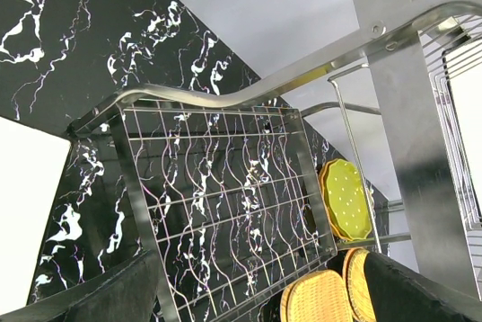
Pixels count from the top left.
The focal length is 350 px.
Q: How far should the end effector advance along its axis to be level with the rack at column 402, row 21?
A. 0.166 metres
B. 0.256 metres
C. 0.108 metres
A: C. 0.108 metres
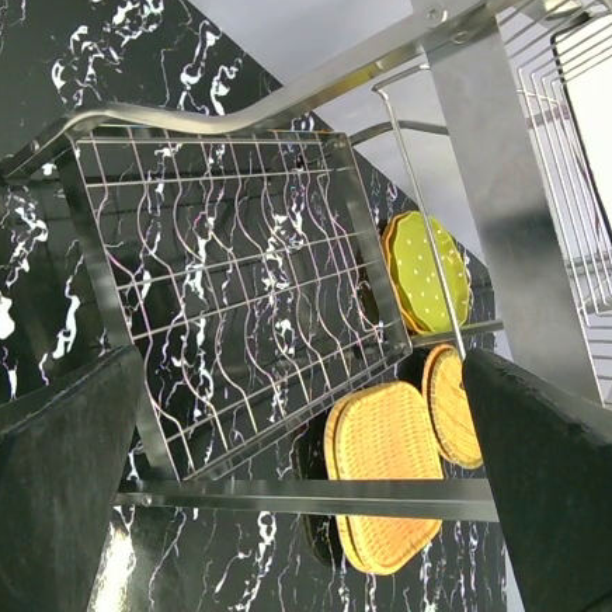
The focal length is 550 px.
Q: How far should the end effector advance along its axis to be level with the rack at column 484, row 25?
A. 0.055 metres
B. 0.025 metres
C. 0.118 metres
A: C. 0.118 metres
